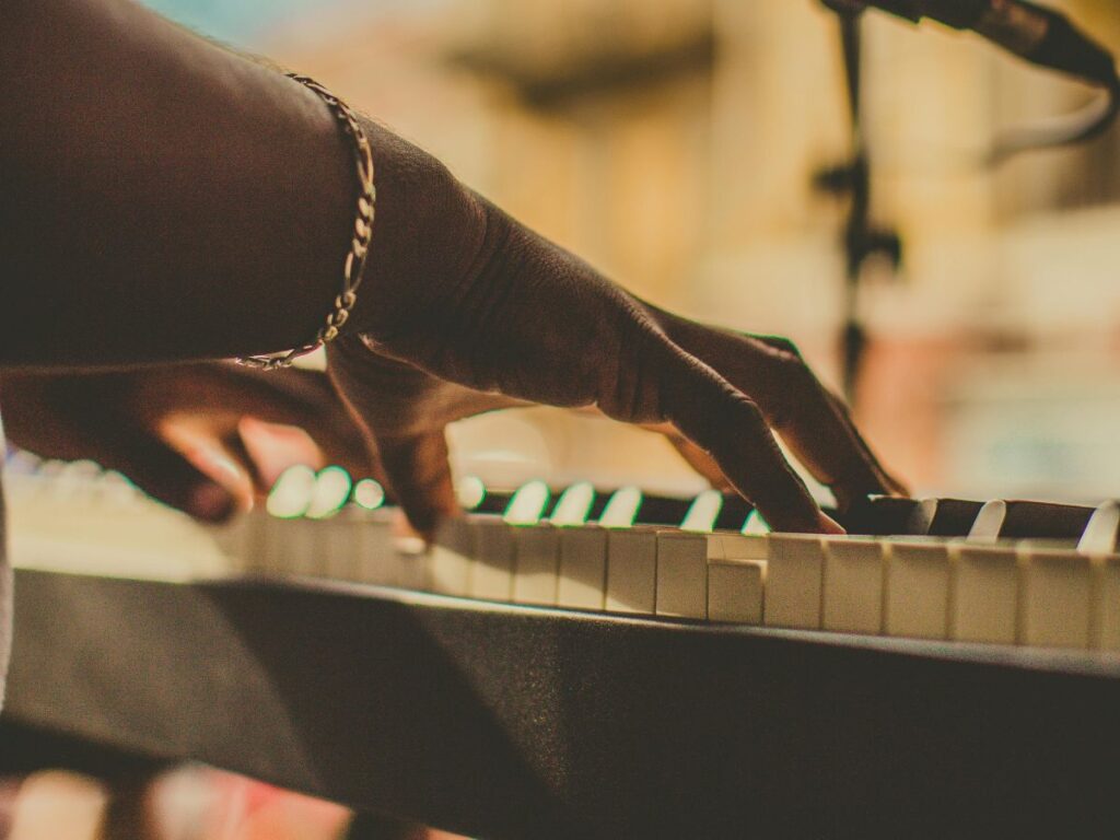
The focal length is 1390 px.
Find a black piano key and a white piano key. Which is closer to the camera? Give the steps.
Black piano key: pixel (1043, 521), depth ≈ 31.4 cm
White piano key: pixel (1057, 597), depth ≈ 27.4 cm
Depths: 27.4 < 31.4
Answer: white piano key
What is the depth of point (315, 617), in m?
0.368
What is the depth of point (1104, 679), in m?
0.259
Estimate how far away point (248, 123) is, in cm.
28.8
